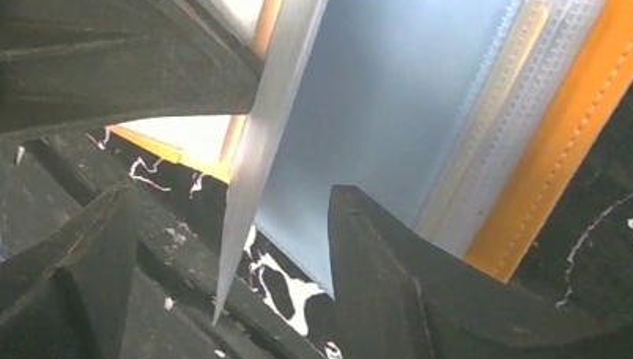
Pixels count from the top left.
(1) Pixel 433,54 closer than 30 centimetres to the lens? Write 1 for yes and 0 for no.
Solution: 1
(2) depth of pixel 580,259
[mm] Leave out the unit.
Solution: 167
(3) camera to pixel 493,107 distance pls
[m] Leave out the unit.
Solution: 0.146
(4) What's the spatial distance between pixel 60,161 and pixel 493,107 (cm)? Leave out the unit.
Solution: 19.0
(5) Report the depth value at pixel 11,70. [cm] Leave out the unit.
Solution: 15.6
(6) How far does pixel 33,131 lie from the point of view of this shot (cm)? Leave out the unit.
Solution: 16.1
